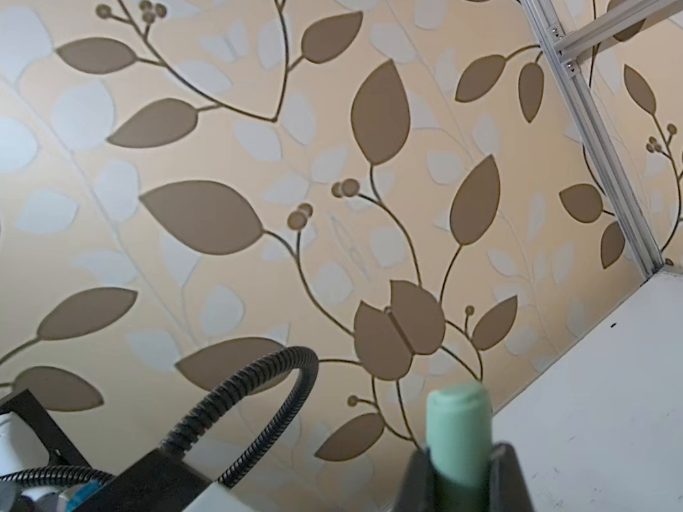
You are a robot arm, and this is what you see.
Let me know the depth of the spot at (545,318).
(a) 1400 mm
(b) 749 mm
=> b
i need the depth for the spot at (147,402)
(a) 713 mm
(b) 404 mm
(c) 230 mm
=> a
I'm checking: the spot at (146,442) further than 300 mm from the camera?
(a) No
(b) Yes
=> b
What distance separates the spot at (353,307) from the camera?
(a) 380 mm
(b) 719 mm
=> b
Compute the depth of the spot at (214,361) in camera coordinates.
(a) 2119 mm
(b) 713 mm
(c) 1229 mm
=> b
